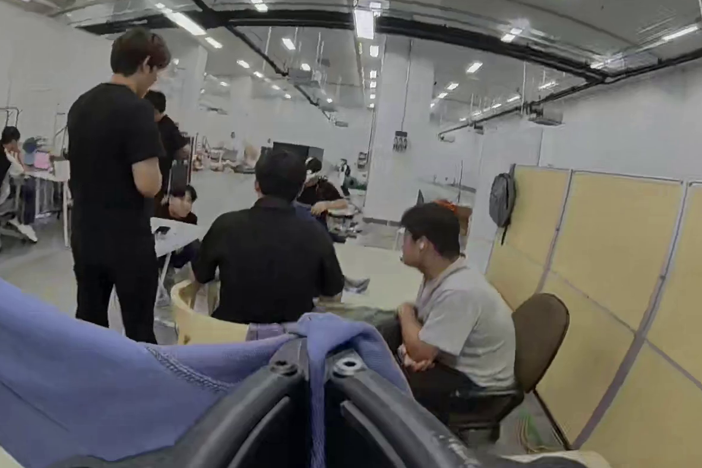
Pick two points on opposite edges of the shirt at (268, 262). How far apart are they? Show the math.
Real size ≈ 42.3 cm
Opposite edges: (220, 286), (328, 234)
Size in pixels = √((328 − 220)² + (286 − 234)²) = 120 px
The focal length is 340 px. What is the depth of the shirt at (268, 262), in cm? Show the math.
Depth = focal length × real size / size in pixels = 340 × 42.3 / 120 = 119.8 cm
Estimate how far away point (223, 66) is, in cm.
748.7
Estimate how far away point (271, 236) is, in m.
1.131
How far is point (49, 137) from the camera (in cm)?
383.3
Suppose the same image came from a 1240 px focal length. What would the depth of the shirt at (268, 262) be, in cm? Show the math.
Depth = focal length × real size / size in pixels = 1240 × 42.3 / 120 = 437.1 cm
